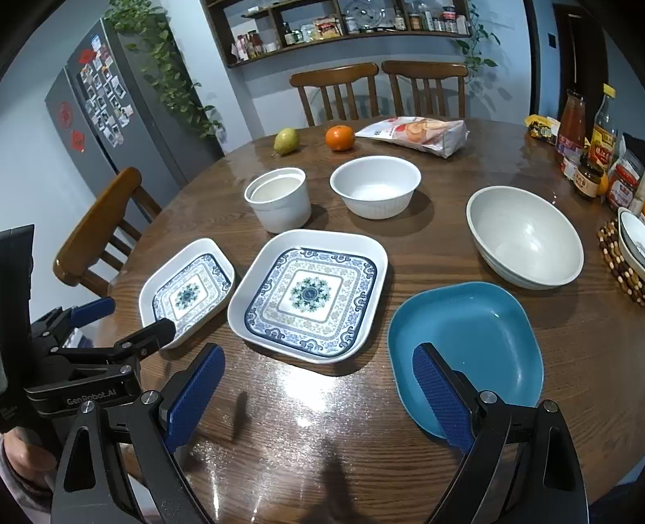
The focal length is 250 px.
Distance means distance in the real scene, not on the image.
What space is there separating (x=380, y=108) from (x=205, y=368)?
150.4 centimetres

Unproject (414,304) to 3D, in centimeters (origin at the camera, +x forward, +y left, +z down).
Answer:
(20.5, -8.0, 3.6)

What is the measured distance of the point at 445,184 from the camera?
34.2 centimetres

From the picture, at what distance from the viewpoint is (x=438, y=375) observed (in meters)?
0.087

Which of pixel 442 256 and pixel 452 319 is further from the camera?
pixel 442 256

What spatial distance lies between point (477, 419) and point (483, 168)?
43.8 cm

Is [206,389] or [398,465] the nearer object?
[206,389]

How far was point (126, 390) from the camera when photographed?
0.088 meters

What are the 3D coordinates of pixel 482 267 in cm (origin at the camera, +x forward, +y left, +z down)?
(23.3, -17.5, 0.4)

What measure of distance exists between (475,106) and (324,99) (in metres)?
0.898

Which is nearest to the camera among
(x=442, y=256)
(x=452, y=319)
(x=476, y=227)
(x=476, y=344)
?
(x=476, y=344)

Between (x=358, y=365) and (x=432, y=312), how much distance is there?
0.265 feet

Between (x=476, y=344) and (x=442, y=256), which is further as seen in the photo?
(x=442, y=256)

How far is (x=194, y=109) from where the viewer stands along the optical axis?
1089 millimetres

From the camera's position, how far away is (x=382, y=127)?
1.639 feet

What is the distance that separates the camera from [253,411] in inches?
7.33

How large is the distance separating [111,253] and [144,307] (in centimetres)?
37.2

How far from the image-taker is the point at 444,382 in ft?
0.266

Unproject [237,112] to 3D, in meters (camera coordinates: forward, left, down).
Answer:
(1.203, 0.484, -0.874)

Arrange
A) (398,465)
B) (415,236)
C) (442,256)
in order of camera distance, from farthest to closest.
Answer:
1. (415,236)
2. (442,256)
3. (398,465)

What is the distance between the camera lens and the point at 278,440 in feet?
0.542

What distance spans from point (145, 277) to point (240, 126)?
1252 mm

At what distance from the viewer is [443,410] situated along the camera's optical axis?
7.8 centimetres
